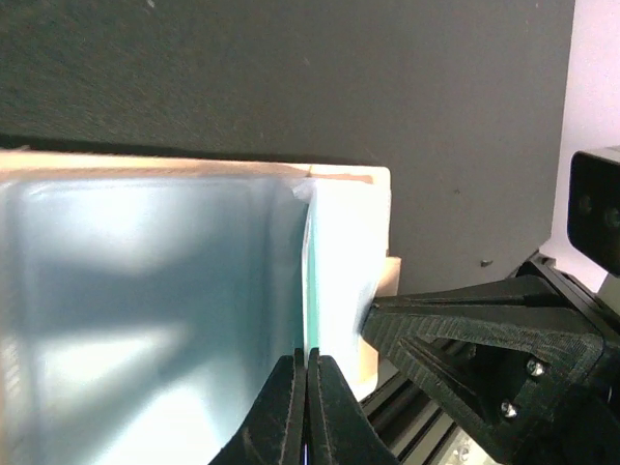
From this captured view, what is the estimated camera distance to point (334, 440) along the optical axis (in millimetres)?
56

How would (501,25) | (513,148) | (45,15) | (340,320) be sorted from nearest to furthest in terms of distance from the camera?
(45,15) < (340,320) < (501,25) < (513,148)

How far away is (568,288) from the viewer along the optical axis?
178mm

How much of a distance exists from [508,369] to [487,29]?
22.3cm

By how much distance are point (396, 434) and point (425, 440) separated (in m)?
0.046

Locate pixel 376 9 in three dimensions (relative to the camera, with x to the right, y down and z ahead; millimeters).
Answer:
(27, -90, 164)

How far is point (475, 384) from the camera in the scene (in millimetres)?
174

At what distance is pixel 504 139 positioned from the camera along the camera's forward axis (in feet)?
1.095

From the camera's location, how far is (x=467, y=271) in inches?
11.63

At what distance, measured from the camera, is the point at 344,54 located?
150 millimetres

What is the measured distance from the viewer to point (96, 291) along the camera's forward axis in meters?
0.087

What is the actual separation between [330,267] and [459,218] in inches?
6.20

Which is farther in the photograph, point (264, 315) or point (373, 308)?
point (373, 308)

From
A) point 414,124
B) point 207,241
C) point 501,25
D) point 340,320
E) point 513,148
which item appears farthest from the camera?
point 513,148

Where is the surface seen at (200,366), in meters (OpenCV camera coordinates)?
(-0.030, 0.037, 0.111)

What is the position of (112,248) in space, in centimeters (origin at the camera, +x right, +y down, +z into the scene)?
(-4.3, 0.3, 8.8)

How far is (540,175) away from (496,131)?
20.0 cm

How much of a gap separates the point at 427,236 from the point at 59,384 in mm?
192

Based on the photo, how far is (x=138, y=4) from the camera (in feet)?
0.290

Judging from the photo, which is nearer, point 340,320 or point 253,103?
point 253,103

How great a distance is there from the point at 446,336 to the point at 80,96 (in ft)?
0.461

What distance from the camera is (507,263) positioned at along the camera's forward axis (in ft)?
1.285

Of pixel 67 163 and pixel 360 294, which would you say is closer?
pixel 67 163
